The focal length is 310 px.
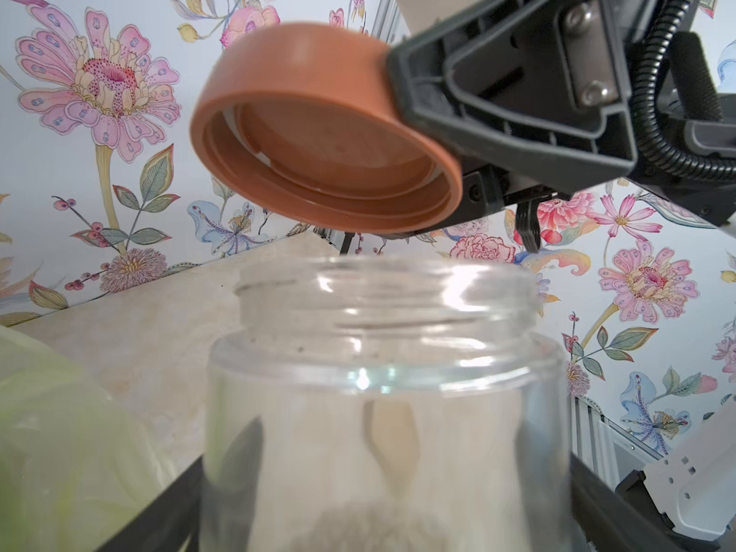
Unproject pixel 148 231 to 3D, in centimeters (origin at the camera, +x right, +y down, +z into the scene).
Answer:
(-33.5, -6.5, 50.2)

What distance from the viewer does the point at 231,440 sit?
73 mm

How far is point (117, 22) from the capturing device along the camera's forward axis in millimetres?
347

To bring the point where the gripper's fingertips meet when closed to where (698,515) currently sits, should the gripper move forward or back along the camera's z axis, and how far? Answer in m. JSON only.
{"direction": "forward", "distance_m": 0.207}

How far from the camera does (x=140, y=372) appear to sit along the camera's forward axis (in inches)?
16.73

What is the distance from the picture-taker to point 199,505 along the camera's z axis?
7.2cm

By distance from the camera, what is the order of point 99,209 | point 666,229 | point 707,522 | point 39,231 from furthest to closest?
1. point 666,229
2. point 99,209
3. point 39,231
4. point 707,522

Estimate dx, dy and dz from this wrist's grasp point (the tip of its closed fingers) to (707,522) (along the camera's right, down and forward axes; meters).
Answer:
(0.345, 0.191, 0.204)

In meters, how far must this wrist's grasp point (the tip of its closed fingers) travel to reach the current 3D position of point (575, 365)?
0.752

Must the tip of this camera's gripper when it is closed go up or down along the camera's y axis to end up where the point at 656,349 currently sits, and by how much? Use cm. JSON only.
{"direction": "down", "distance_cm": 9.0}

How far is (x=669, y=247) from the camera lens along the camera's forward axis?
0.523m

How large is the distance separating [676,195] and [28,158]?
0.566 meters

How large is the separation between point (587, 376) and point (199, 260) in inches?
33.31

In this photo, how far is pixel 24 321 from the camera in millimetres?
427

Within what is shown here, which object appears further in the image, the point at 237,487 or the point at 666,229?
the point at 666,229

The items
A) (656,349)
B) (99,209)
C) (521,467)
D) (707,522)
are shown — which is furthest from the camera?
(656,349)

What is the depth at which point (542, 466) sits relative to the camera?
7.0cm

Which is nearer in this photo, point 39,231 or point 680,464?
point 680,464

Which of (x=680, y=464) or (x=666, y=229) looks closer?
(x=680, y=464)

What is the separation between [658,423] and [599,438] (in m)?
0.134

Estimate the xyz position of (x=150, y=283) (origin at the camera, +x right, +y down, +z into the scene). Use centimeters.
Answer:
(-35.5, 1.1, 53.8)

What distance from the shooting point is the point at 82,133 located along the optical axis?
1.229 feet

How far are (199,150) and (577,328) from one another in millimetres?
764

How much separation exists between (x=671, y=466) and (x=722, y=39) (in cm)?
54.6

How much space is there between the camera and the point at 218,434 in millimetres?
76

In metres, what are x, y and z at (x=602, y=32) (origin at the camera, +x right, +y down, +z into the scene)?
(0.061, -0.059, 0.075)

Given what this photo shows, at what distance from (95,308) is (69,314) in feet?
0.089
